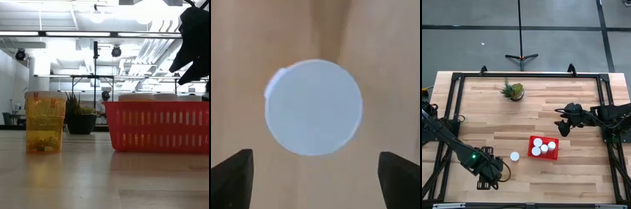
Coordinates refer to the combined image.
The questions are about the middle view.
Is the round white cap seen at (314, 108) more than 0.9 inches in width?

Yes

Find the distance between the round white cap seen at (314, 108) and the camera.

4.9 inches

